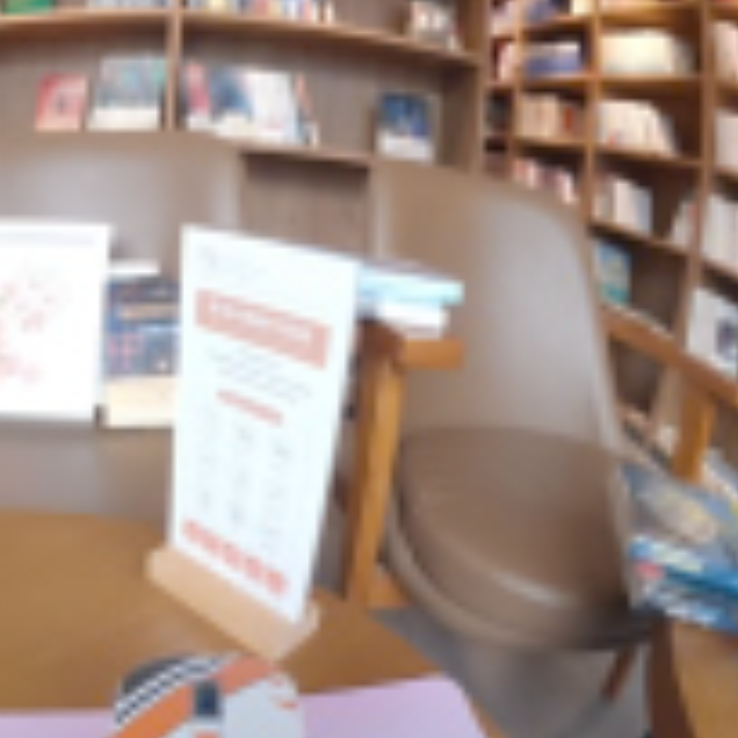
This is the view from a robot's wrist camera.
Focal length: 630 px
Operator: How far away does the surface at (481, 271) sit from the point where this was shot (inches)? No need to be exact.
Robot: About 40 inches.
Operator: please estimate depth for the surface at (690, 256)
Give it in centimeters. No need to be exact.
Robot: About 213 centimeters.
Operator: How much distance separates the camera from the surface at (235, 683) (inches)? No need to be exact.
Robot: About 5 inches.
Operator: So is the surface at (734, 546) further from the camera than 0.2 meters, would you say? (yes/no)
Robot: Yes.
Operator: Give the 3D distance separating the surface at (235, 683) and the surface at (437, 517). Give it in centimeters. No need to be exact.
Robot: About 58 centimeters.
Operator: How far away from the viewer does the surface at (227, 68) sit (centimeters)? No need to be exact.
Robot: About 155 centimeters.
